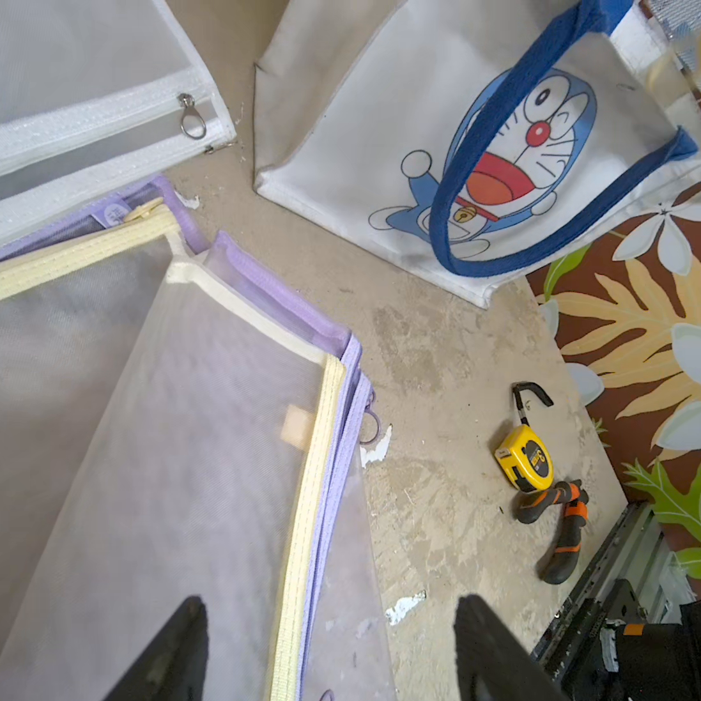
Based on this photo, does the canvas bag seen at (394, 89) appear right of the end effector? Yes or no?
yes
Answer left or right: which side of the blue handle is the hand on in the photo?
left
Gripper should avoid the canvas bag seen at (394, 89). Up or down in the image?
down
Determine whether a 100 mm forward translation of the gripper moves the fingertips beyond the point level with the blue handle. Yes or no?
no
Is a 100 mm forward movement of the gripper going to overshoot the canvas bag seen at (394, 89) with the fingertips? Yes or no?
no
